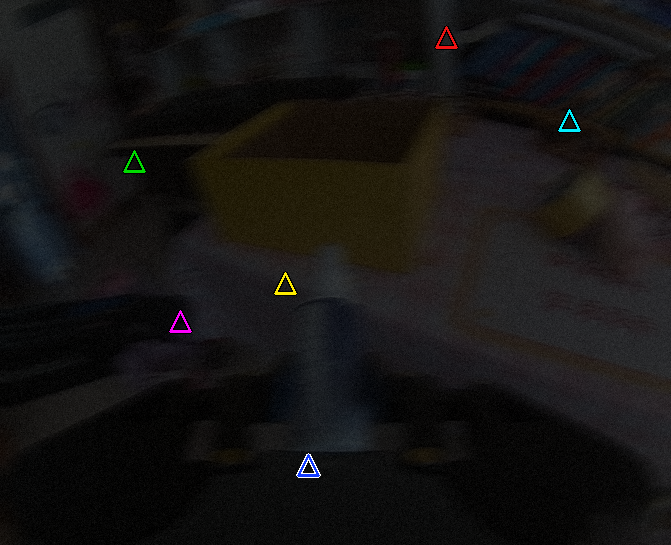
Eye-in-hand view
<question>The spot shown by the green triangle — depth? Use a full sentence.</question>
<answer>The distance between the lens and the spot shown by the green triangle is 217 cm.</answer>
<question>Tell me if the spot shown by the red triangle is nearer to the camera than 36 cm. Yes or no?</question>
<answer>no</answer>
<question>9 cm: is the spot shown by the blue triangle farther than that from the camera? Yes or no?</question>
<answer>no</answer>
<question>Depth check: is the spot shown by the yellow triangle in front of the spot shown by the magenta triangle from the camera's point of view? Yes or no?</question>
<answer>no</answer>
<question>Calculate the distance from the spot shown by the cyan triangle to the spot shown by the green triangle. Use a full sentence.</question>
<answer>Between the spot shown by the cyan triangle and the spot shown by the green triangle, the distance is 271 cm.</answer>
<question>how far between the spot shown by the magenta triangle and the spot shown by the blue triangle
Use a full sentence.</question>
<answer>A straight line from the spot shown by the magenta triangle to the spot shown by the blue triangle would be 13 cm long.</answer>
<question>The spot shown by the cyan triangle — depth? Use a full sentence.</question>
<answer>Along the camera's viewing axis, the spot shown by the cyan triangle is 42 cm out.</answer>
